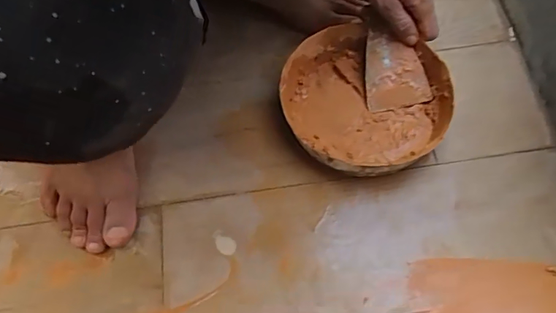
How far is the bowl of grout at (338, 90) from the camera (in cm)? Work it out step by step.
Opposite edges: (278, 96), (453, 96)
True size ≈ 19.5 cm
Size in pixels = 453 − 278 = 175 px
Focal length ≈ 460 px
Distance from the camera = focal length × true size / size in pixels = 460 × 19.5 / 175 = 51.3 cm
